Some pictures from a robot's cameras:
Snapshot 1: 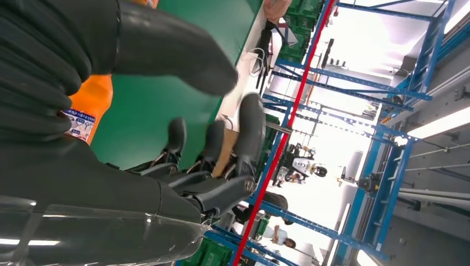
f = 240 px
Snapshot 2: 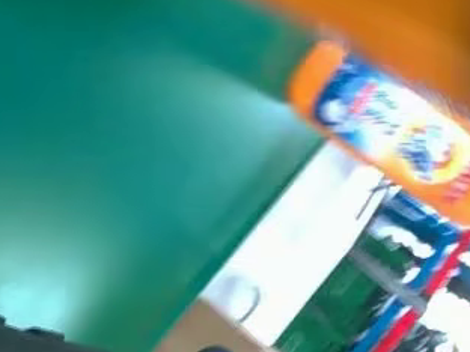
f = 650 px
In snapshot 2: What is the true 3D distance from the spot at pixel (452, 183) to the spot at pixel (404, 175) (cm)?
4.6 cm.

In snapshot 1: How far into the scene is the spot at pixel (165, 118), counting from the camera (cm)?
56.1 cm.

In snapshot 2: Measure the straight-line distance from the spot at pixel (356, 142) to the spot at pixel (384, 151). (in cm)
3.0 cm.

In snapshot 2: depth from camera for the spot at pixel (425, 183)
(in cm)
56.8 cm.

